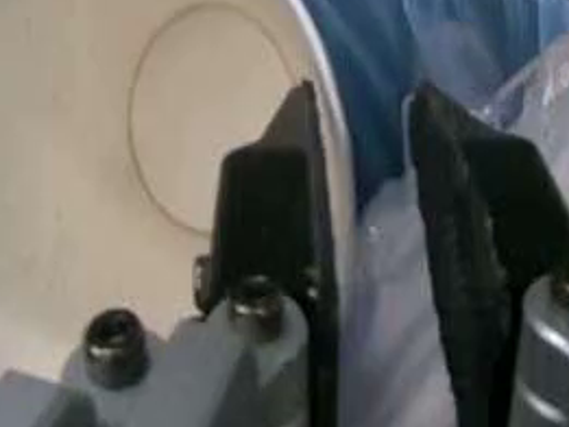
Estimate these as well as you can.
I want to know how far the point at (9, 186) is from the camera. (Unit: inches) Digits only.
6.8
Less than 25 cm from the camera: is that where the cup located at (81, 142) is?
Yes.
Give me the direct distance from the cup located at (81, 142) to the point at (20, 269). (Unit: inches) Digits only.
1.1
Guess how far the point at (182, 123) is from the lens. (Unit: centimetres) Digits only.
19.1
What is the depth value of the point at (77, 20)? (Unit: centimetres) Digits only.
17.5
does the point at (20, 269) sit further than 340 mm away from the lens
No.
